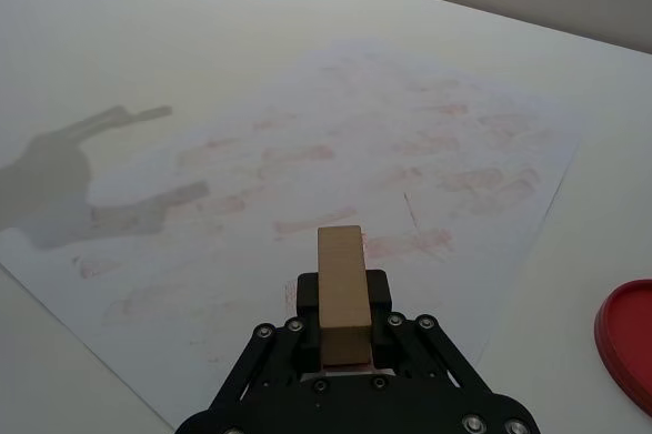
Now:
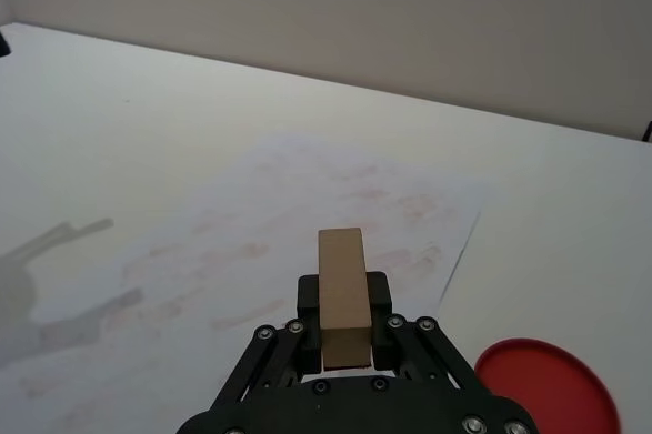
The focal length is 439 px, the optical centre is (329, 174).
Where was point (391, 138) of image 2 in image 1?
[476, 53]
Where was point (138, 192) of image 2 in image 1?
[195, 84]
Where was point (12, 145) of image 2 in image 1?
[63, 28]
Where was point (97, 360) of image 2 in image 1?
[153, 247]
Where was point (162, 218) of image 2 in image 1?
[222, 111]
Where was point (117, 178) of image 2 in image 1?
[172, 68]
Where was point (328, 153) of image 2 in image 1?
[404, 63]
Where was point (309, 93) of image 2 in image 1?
[382, 0]
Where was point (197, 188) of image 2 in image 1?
[259, 85]
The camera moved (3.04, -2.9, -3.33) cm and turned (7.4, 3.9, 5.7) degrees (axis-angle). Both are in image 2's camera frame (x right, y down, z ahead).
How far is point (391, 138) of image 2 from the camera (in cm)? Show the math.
In image 1: (476, 53)
Lens distortion: small
Without the rotation = (476, 53) rotated by (-7.4, -3.9, -5.7) degrees = (431, 102)
Parallax in x = 431 − 391 = 40 px
Pixels from centre = 431 − 329 = 102 px
Depth = (focal length × move right − pixels from centre × move ahead) ÷ parallax = (439 × 3.04 − 102 × (-3.33)) ÷ 40 = (1334.56 − (-339.66)) ÷ 40 = 1674.22 ÷ 40 = 41.9 cm
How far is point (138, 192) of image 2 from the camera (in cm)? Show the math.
In image 1: (195, 84)
Lens distortion: small
Without the rotation = (195, 84) rotated by (-7.4, -3.9, -5.7) degrees = (158, 156)
Parallax in y = 156 − 192 = -36 px
Pixels from centre = 156 − 174 = -18 px
Depth = (focal length × move down − pixels from centre × move ahead) ÷ parallax = (439 × (-2.9) − (-18) × (-3.33)) ÷ (-36) = (-1273.1 − 59.94) ÷ (-36) = -1333.04 ÷ (-36) = 37.0 cm
